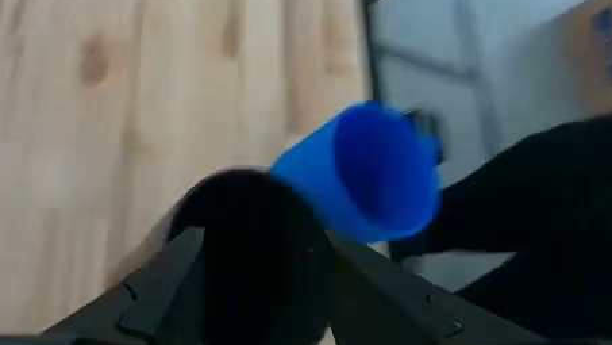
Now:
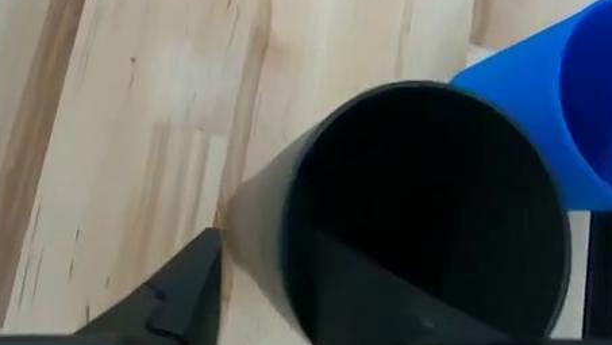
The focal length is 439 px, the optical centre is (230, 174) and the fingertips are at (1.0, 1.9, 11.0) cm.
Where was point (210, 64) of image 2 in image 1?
[89, 161]
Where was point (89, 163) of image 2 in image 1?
out of view
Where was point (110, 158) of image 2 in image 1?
[5, 246]
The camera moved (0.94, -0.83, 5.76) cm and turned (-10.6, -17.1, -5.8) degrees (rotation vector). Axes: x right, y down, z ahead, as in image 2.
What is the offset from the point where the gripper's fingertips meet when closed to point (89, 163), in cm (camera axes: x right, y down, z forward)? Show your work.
Match in image 1: out of view, so can't triangulate
Depth by eye ≈ 21.6 cm
Right of the camera = (x - centre x) * depth / focal length = (89 - 230) * 21.6 / 439 = -6.9 cm
Down from the camera = (y - centre y) * depth / focal length = (163 - 174) * 21.6 / 439 = -0.5 cm
From the fingertips = (right, down, depth) - fingertips = (-6.9, -0.5, 21.6) - (1.0, 1.9, 11.0) = (-7.9, -2.4, 10.6) cm
Is that point where the fingertips would close? no
